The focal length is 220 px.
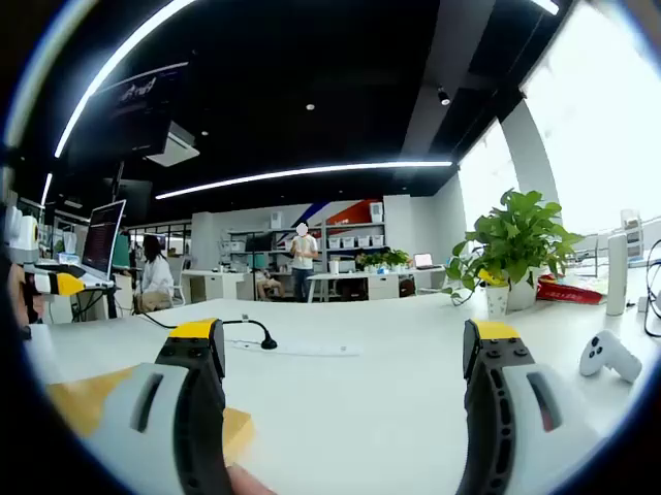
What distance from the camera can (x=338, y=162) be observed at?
4.100 metres

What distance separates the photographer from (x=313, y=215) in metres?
5.604

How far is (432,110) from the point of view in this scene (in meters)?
2.413

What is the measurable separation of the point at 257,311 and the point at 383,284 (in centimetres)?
216.7

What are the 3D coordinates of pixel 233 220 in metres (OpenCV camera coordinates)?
(-2.929, -0.270, 5.512)

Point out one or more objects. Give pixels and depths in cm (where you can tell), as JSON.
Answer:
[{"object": "potted plant", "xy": [516, 241], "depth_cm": 46.4}, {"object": "white game controller", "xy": [609, 354]}]

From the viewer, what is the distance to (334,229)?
5393 millimetres

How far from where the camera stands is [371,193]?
5463 millimetres

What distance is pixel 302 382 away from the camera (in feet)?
0.922

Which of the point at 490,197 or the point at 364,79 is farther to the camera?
the point at 490,197

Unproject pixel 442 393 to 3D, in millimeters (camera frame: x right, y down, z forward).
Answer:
(137, 221, 208)

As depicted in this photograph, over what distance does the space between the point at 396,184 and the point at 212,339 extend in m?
5.283

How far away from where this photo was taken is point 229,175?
4145 millimetres

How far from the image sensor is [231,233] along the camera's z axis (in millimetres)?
5414

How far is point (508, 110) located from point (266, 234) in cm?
434.9

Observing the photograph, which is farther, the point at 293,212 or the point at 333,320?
the point at 293,212

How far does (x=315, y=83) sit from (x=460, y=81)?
5.569 feet

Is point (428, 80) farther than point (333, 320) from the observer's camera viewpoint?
Yes
